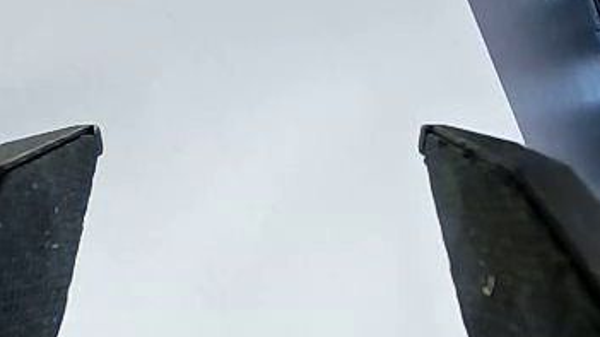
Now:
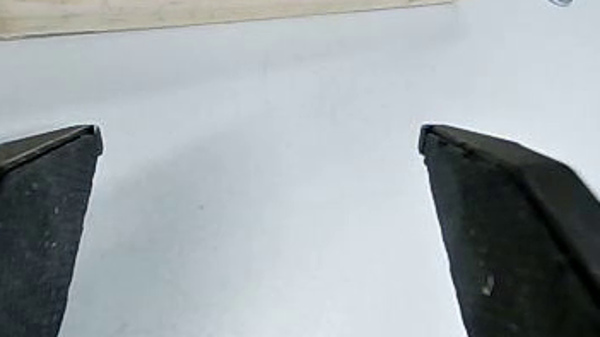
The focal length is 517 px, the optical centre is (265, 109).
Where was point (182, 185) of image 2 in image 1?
out of view
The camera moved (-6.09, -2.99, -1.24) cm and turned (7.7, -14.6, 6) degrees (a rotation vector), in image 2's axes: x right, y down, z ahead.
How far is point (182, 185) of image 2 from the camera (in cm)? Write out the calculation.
In image 1: out of view, so can't triangulate
Depth by eye: about 11.6 cm
